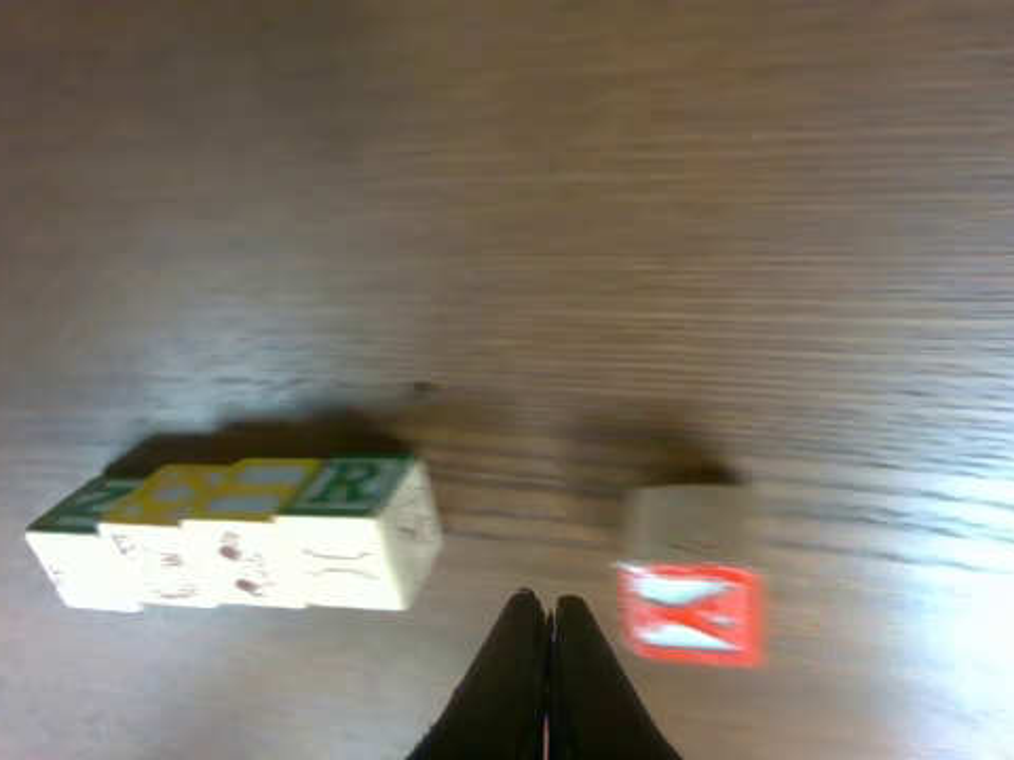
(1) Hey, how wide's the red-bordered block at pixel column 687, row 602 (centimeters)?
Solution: Approx. 3.1 cm
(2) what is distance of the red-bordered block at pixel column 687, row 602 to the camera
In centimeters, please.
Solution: Approx. 15.6 cm
